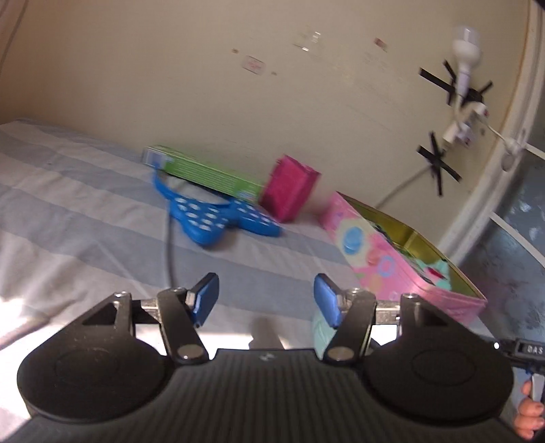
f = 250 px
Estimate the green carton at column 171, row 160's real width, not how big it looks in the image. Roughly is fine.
roughly 3 cm

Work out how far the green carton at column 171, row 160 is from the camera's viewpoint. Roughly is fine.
Roughly 36 cm.

